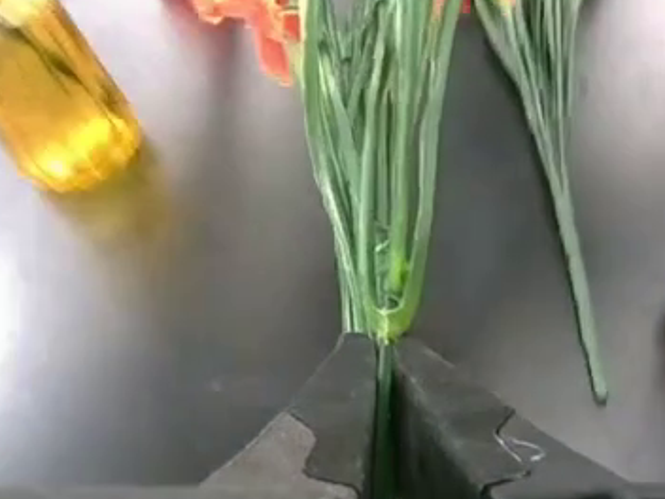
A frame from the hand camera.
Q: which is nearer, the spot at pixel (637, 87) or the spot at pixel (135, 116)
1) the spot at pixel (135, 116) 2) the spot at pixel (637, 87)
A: 2
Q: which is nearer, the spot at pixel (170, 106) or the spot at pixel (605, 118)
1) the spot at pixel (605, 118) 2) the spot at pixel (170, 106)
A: 1
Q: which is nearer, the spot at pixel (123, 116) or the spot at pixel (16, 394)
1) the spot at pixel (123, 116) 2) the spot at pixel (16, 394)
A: 2
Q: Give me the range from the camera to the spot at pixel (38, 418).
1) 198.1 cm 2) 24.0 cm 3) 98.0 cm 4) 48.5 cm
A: 2
